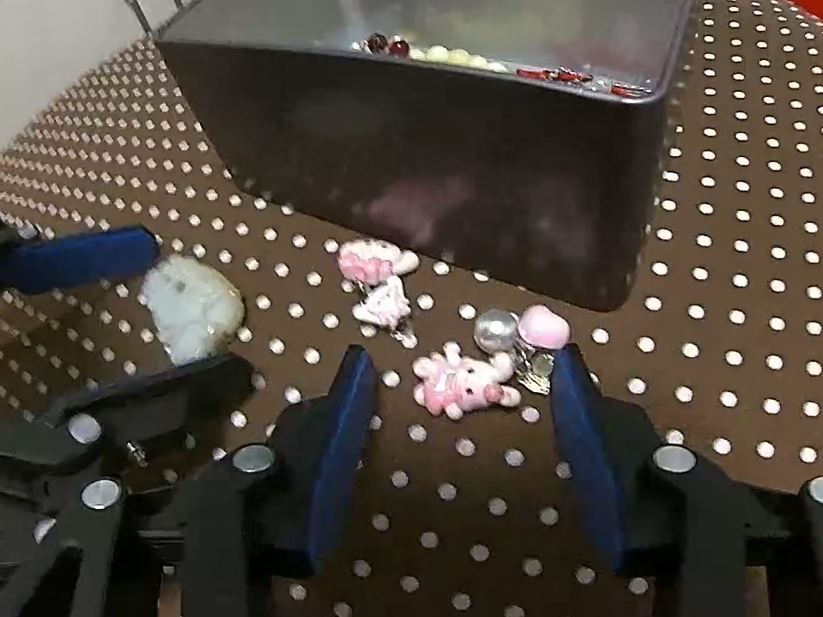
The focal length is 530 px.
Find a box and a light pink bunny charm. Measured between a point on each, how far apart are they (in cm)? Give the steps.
Box: pixel (530, 183), depth ≈ 10.8 cm
Light pink bunny charm: pixel (454, 388), depth ≈ 12.2 cm
Offset in the image plane ≈ 5.0 cm
Depth offset = 12.2 - 10.8 = 1.4 cm
Straight-line distance = √(offset in the image plane² + depth offset²) = √(5.0² + 1.4²) = 5.2 cm
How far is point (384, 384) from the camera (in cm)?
13.1
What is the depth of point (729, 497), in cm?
6.5
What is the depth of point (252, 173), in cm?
16.6
